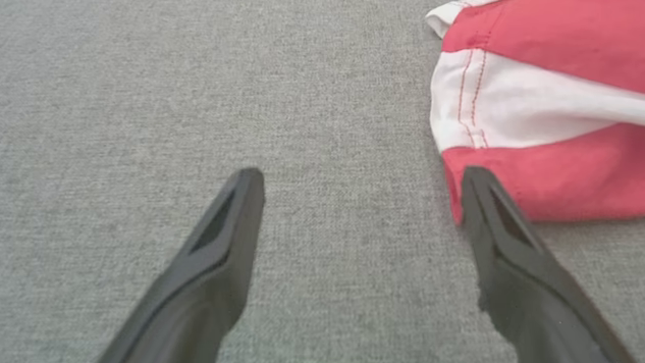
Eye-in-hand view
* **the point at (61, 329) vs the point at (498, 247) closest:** the point at (498, 247)
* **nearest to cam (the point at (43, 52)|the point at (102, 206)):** the point at (102, 206)
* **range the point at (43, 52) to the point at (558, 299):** 0.234 m
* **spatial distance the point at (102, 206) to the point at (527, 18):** 0.160 m
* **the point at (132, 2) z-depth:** 0.253 m
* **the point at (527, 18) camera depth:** 0.173 m
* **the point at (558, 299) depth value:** 0.071 m
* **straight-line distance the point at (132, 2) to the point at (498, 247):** 0.236 m
